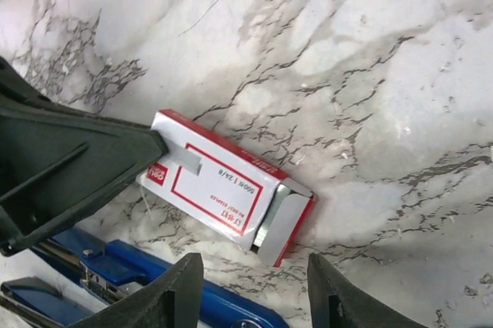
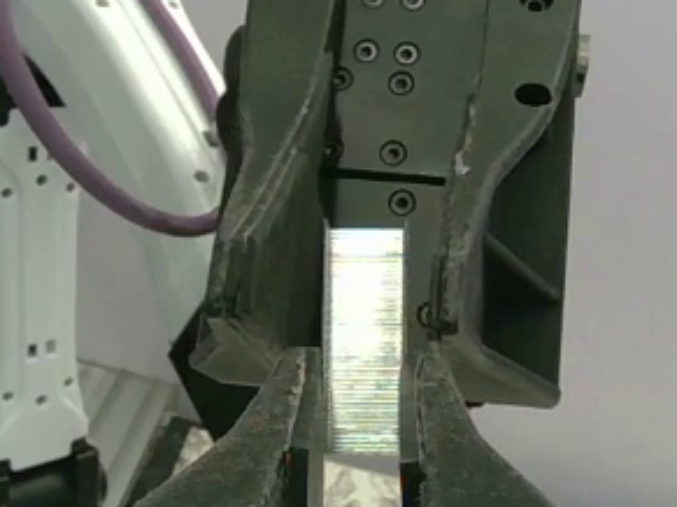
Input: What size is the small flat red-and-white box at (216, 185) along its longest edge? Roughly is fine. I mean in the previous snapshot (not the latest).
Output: I'd guess 3 in.
